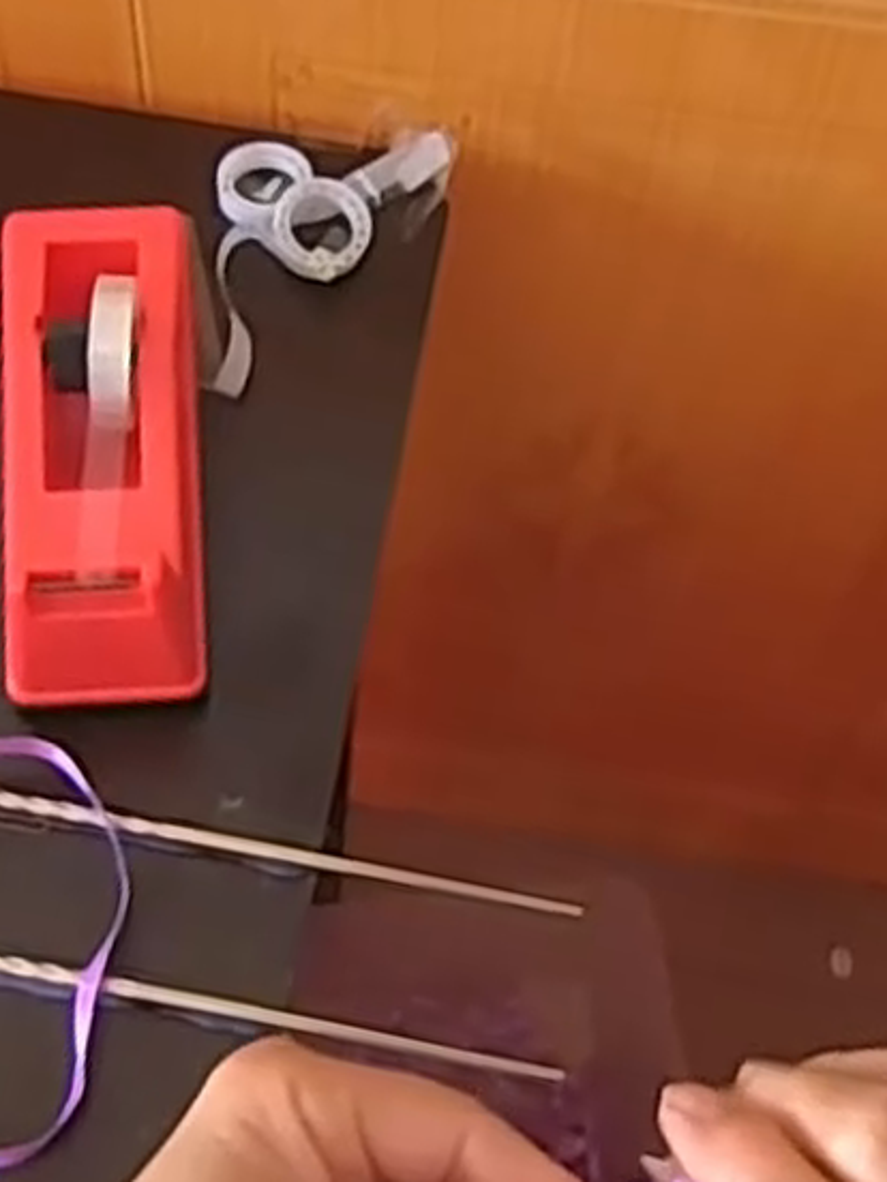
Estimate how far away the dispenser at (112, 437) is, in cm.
48.8
